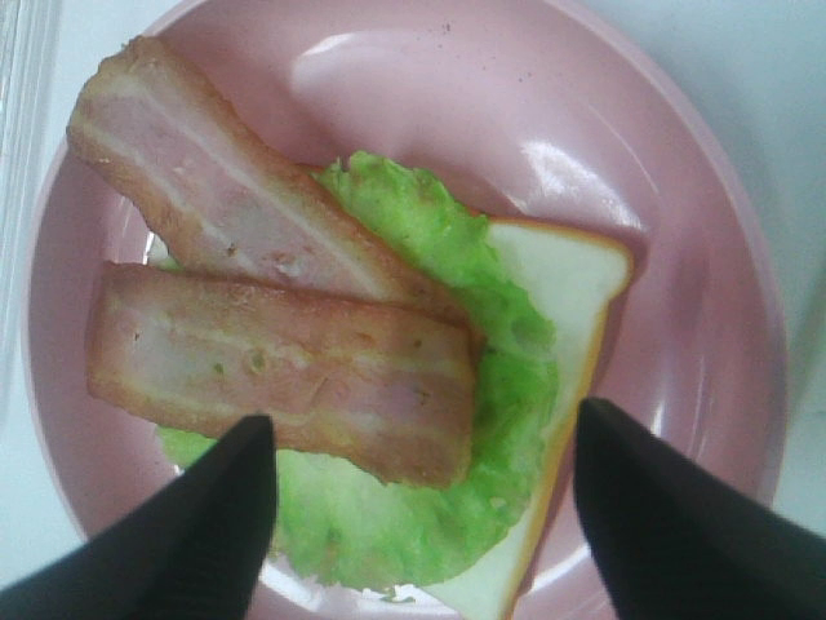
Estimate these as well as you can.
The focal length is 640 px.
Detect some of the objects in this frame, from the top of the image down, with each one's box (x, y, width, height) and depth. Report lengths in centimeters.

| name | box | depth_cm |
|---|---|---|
| pink plate | [27, 0, 758, 619] | 16.4 |
| clear plastic container | [0, 0, 61, 422] | 22.2 |
| bacon slice | [67, 37, 399, 285] | 17.1 |
| green lettuce leaf | [159, 152, 399, 438] | 17.7 |
| white bread slice | [425, 220, 207, 400] | 15.3 |
| bacon slice | [88, 264, 387, 223] | 16.3 |

